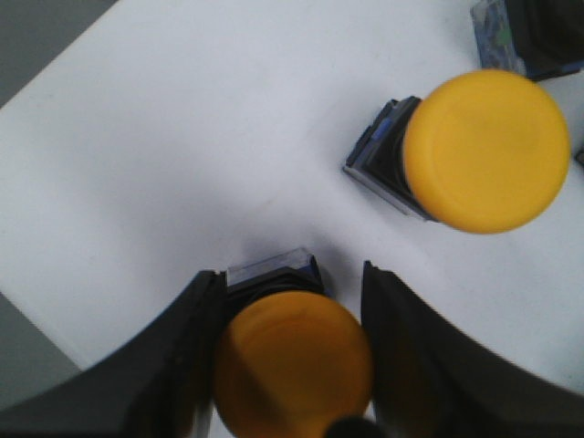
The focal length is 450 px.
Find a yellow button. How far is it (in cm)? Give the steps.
Location: (487, 139)
Edges: (486, 70), (486, 232)
Apparent span = 232 - 70 = 162 px
Actual span ≈ 3.7 cm
Depth = focal length × actual span / apparent span = 450 × 3.7 / 162 = 10.3 cm
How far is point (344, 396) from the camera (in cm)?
10.2
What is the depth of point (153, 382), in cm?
6.8
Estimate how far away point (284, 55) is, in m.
0.17
